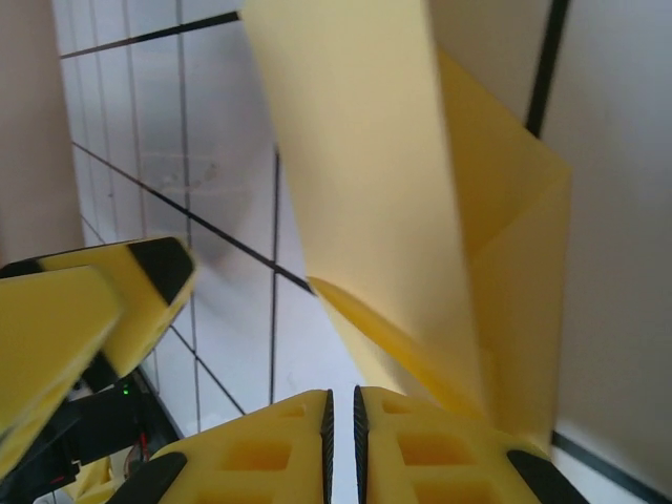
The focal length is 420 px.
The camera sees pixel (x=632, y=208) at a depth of 0.075 m.
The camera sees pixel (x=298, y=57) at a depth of 0.139 m.
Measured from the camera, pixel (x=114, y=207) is 0.408 m away.
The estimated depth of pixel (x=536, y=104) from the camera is 0.085 m.
